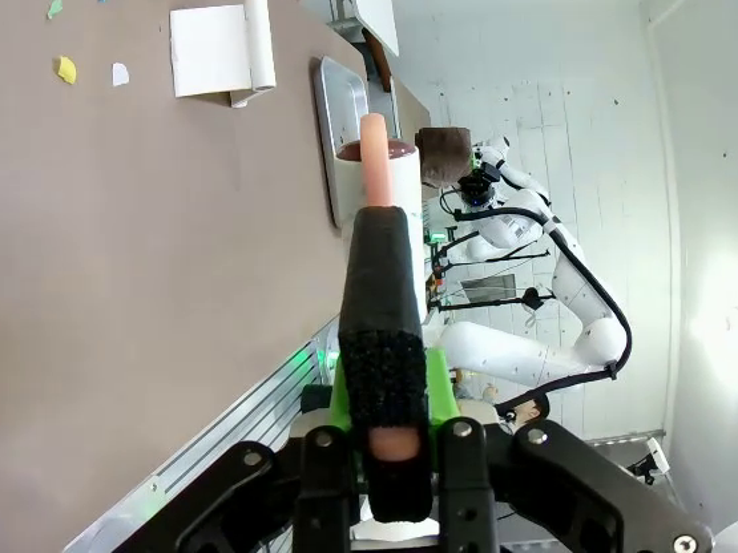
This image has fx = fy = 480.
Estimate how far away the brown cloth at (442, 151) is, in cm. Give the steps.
Actual size ≈ 12.7 cm
Edge pixels: (442, 128), (442, 186)
Size in the image = 186 - 128 = 58 px
Distance = focal length × actual size / size in the image = 480 × 12.7 / 58 = 105.1 cm
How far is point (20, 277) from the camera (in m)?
0.269
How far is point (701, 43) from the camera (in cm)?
247.8
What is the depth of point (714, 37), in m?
2.278
